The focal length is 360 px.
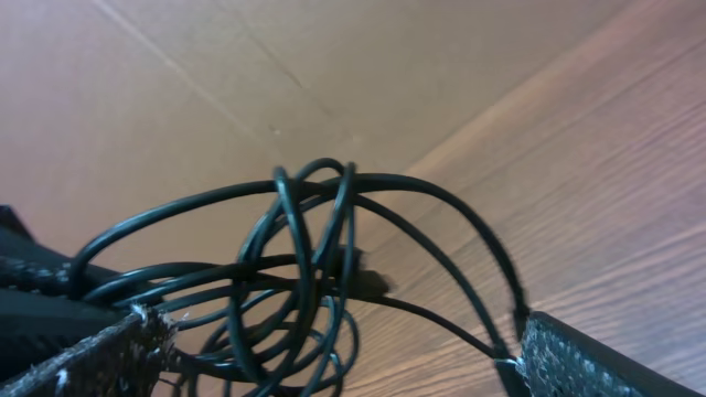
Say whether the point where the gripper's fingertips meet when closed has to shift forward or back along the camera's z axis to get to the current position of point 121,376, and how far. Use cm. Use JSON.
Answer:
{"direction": "back", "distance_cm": 2.1}

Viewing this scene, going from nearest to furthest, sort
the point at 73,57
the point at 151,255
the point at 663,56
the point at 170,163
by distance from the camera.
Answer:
1. the point at 663,56
2. the point at 73,57
3. the point at 170,163
4. the point at 151,255

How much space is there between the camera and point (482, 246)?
0.432 m

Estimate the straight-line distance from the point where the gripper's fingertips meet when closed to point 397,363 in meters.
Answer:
0.359

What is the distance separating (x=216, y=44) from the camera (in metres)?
0.579

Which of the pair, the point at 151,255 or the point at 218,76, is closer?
the point at 218,76

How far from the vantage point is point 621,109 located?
0.410m

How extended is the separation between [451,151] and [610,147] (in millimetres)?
252

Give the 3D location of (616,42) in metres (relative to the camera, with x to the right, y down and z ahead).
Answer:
(0.368, -0.213, 0.490)

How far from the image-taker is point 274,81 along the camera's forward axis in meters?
0.610

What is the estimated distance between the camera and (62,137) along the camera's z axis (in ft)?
2.249

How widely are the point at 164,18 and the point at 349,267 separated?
595 millimetres

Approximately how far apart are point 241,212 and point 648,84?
70.1 centimetres

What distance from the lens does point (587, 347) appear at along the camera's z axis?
7.1 cm

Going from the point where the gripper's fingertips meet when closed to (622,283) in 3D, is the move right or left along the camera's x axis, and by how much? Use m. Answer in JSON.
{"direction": "right", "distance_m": 0.228}

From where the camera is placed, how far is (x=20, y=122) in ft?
2.205

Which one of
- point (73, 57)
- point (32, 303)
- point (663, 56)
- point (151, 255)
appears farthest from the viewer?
point (151, 255)

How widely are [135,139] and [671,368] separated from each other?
0.802 meters

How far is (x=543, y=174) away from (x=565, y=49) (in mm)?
262

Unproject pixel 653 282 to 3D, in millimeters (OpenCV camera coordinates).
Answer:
(242, 69, 282)

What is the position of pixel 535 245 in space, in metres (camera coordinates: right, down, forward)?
(0.198, 0.052, 0.380)

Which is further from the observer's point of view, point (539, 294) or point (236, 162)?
point (236, 162)

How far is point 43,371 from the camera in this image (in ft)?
0.203

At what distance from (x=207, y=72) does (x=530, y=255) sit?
55.9 centimetres

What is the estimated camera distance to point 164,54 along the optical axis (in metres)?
0.591

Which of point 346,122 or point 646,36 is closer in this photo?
point 646,36

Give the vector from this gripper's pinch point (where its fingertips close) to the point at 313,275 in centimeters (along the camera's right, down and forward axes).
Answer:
(-1.3, -0.7, 3.5)
